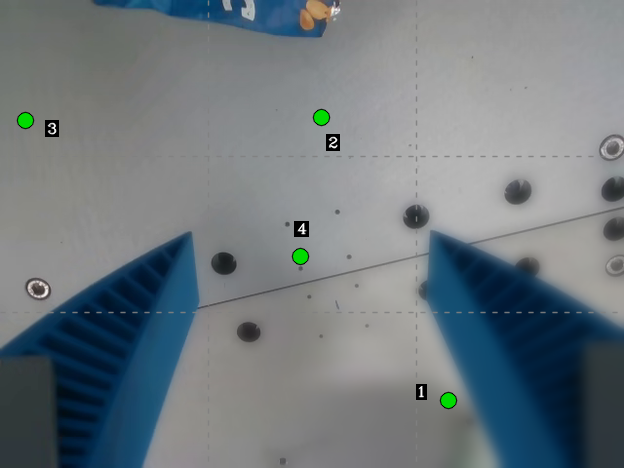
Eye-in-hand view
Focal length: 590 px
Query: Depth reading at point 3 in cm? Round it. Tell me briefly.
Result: The depth is 37cm.
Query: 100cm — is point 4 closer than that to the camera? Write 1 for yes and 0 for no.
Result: 1
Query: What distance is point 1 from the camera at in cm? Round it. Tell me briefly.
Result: I'd estimate 48cm.
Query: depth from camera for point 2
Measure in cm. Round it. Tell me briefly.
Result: Point 2 sits about 38cm away.
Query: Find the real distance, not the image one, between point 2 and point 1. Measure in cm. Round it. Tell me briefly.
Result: roughly 25cm
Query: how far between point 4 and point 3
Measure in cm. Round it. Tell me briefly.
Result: They're about 20cm apart.
